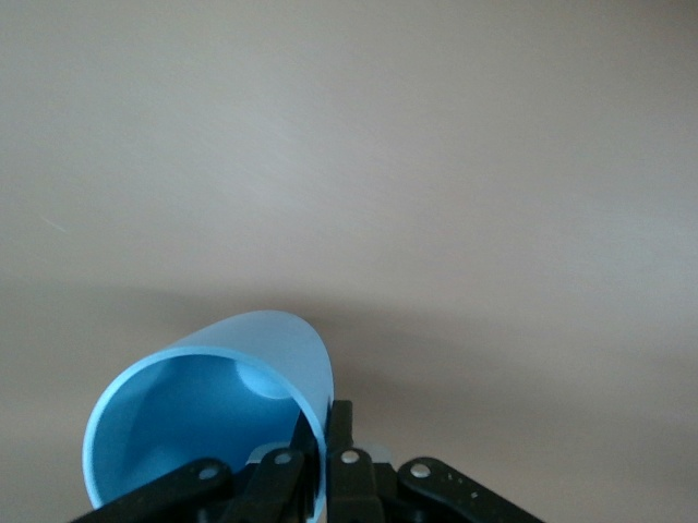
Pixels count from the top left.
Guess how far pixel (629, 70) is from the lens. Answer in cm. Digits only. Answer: 30.6
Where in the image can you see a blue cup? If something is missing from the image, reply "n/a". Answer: (213, 418)
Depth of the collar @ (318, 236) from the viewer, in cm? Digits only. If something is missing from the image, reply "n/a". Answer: n/a
